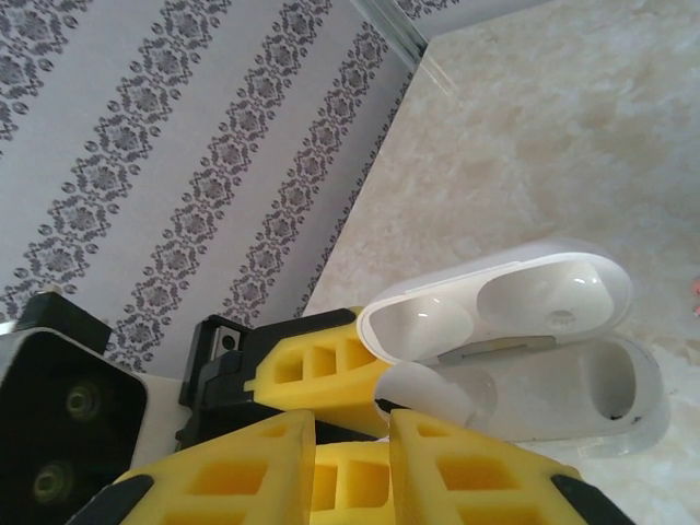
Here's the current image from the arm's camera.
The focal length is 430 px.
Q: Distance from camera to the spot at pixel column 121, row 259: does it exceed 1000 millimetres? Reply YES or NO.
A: NO
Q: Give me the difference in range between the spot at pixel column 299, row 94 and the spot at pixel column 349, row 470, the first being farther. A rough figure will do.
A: My estimate is 604 millimetres.
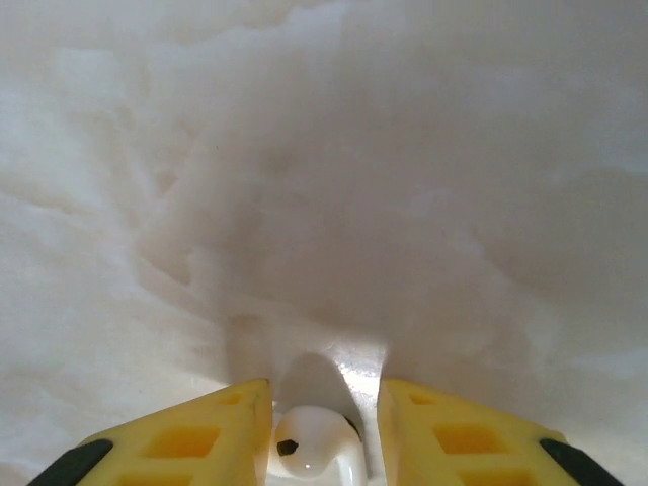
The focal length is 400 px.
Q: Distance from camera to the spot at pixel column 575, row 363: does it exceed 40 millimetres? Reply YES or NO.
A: YES
